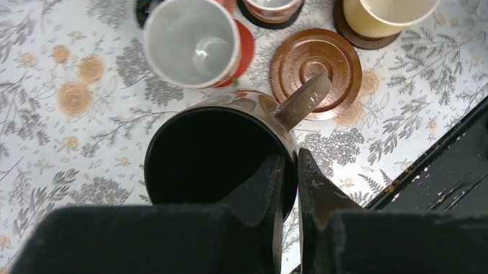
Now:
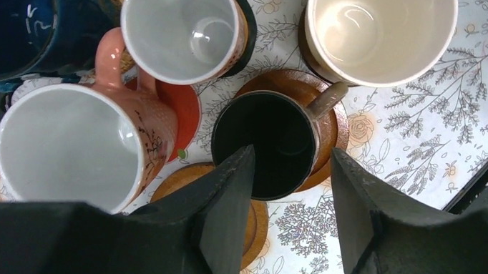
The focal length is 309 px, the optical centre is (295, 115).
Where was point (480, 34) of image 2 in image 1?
[461, 27]
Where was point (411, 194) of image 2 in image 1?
[401, 138]
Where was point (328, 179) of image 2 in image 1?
[340, 116]
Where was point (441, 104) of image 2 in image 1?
[429, 72]
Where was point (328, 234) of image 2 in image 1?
[335, 161]
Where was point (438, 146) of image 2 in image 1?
[424, 104]
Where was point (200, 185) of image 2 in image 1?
on the gripper
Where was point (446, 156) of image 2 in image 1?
[429, 112]
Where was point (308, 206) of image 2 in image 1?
[323, 136]
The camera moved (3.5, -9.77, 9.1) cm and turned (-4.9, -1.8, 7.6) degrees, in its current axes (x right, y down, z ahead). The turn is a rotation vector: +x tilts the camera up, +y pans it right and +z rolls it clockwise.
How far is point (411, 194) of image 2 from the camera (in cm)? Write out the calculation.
In image 1: (401, 138)
Lens distortion: small
Corrected for the turn = (401, 138) rotated by (4.9, 1.8, -7.6) degrees = (412, 97)
Parallax in y = 97 - 194 = -97 px
Pixels from centre = 97 - 115 = -18 px
Depth = (focal length * move down - pixels from centre * move ahead) / parallax = (309 * (-9.77) - (-18) * 9.1) / (-97) = (-3018.93 - (-163.8)) / (-97) = -2855.13 / (-97) = 29.4 cm
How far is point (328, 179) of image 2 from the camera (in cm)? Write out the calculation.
In image 1: (340, 116)
Lens distortion: small
Corrected for the turn = (340, 116) rotated by (4.9, 1.8, -7.6) degrees = (348, 83)
Parallax in y = 83 - 179 = -96 px
Pixels from centre = 83 - 115 = -32 px
Depth = (focal length * move down - pixels from centre * move ahead) / parallax = (309 * (-9.77) - (-32) * 9.1) / (-96) = (-3018.93 - (-291.2)) / (-96) = -2727.73 / (-96) = 28.4 cm
